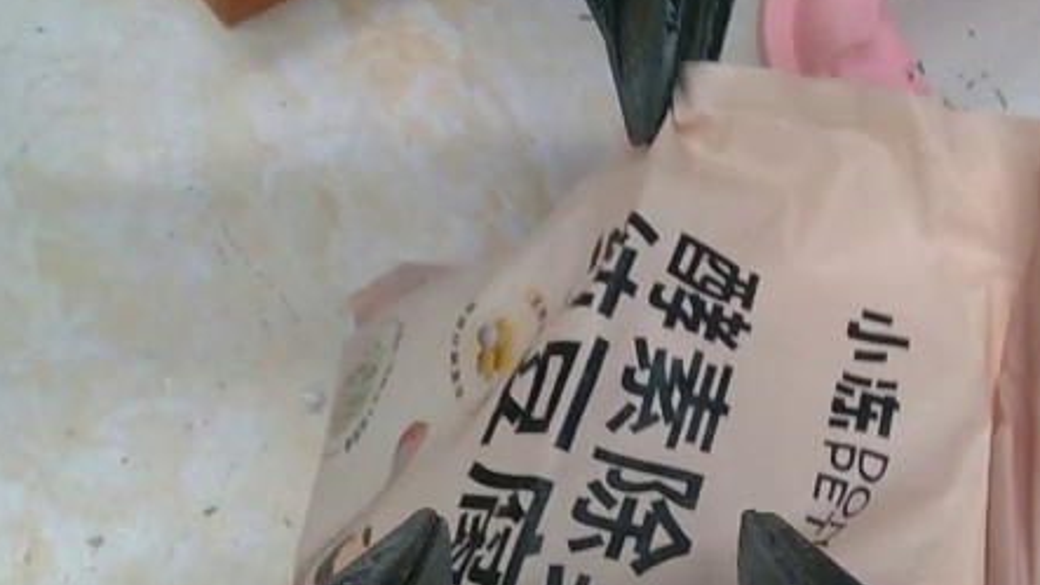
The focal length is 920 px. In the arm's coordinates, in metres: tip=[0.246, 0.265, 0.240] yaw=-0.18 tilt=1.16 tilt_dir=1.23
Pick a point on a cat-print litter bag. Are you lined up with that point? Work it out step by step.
Cat-print litter bag: pixel (815, 308)
Going straight down, the gripper lands at: (549, 546)
Gap right in the image ≈ 0.056 m
Gap up in the image ≈ 0.053 m
Image right, in the arm's axes = (cos(yaw), sin(yaw)) = (cos(-0.18), sin(-0.18)) = (0.984, -0.179)
Image up, in the arm's axes = (-sin(yaw), cos(yaw)) = (0.179, 0.984)
Move = gap right * image right + gap up * image up = 0.056 * (0.984, -0.179) + 0.053 * (0.179, 0.984) = (0.065, 0.042) m
Goal = tip + move = (0.246, 0.265) + (0.065, 0.042) = (0.311, 0.307) m
Length of the move = sqrt(0.065^2 + 0.042^2) = 0.077 m
Lined up (within 0.02 m)? 0.077 >= 0.02, so no
